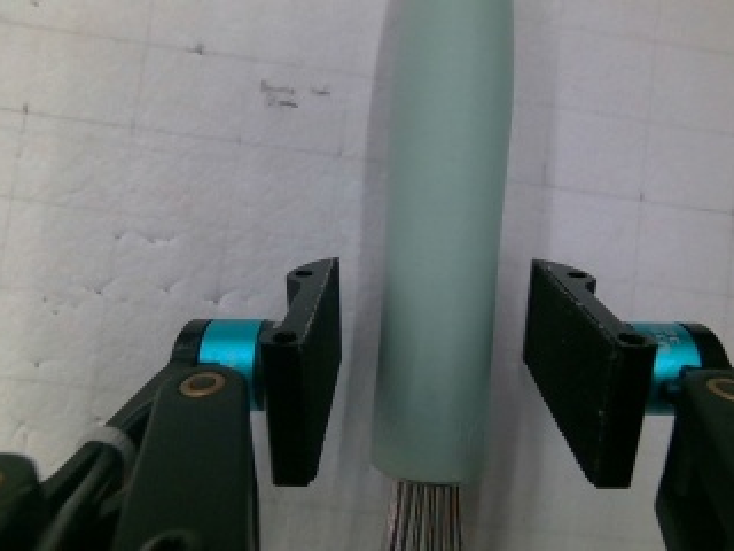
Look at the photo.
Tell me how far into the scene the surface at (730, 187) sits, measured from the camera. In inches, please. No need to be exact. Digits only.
5
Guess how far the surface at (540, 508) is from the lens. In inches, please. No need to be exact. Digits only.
4
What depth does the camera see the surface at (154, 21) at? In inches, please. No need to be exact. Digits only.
5
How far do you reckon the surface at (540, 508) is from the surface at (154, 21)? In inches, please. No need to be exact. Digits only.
6
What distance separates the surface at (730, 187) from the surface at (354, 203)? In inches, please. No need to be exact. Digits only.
4
